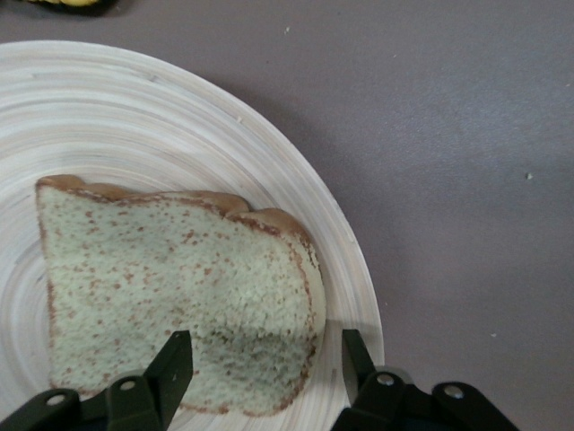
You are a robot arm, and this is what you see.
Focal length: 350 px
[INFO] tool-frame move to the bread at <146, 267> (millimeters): 56 to the left, 36 up, 3 forward
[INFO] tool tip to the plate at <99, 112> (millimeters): 131
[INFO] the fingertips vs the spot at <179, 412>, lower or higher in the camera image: higher
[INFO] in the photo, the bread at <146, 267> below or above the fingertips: above
